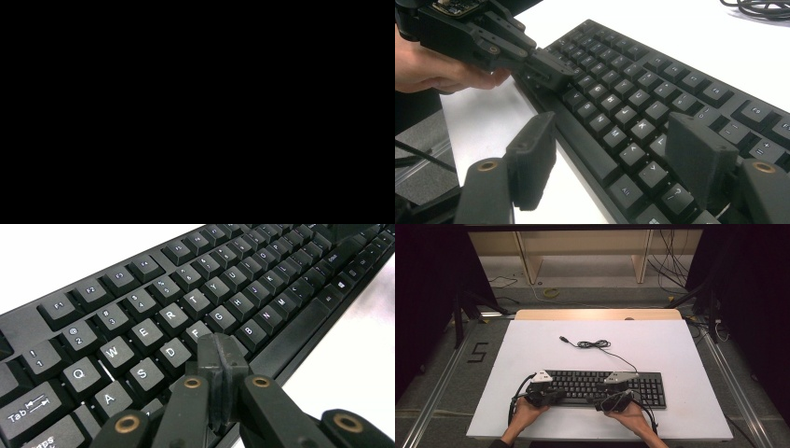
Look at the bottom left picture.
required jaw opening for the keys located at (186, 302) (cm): 1.6
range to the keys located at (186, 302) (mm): 127
